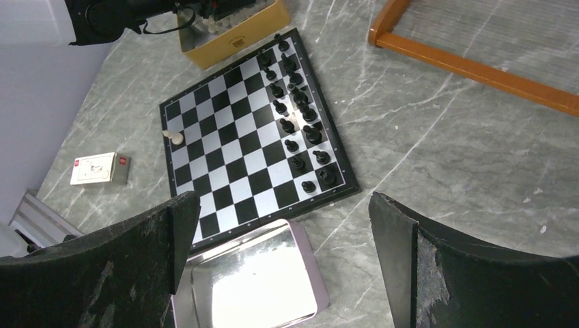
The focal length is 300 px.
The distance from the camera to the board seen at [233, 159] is 45 centimeters.
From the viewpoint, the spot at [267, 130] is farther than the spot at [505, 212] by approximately 12 centimeters.
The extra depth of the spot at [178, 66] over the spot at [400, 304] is 47 centimeters.
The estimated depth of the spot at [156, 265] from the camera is 10 centimeters.
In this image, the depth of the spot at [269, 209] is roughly 40 centimeters.
